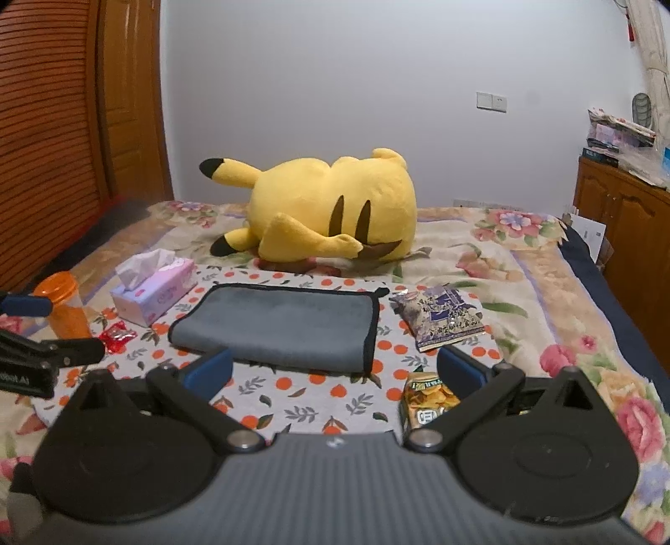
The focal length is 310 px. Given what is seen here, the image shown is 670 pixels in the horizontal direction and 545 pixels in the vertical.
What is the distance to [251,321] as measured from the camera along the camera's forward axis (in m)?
0.46

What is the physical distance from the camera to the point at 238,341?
0.41 m

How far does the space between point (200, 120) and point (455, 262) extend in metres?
1.77

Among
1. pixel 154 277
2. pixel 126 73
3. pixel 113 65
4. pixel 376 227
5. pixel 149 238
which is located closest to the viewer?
pixel 154 277

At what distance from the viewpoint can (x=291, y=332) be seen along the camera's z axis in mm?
438

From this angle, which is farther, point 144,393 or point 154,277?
point 154,277

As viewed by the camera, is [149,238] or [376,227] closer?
[376,227]

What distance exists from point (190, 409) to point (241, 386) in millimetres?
330

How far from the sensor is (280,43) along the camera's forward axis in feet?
4.46

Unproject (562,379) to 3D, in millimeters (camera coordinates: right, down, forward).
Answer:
(66, 31, 70)

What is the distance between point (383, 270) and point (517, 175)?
132.9 centimetres

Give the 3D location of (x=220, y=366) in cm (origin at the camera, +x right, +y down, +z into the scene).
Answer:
(-4.5, 3.5, 11.0)

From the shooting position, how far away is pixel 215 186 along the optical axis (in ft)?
6.12

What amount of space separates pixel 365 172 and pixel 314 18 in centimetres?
134.9

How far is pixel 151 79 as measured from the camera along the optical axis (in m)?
1.42

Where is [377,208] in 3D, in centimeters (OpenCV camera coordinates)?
(8.3, -13.4, 61.3)

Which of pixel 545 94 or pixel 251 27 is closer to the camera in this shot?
pixel 545 94

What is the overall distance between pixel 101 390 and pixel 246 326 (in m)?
0.39

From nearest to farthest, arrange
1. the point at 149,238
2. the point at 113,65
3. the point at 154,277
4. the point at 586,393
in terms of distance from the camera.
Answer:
the point at 586,393
the point at 154,277
the point at 149,238
the point at 113,65

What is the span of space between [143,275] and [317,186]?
15.71 inches

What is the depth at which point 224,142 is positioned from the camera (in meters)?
1.71

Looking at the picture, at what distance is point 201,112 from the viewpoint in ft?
5.34

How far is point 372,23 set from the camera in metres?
1.23
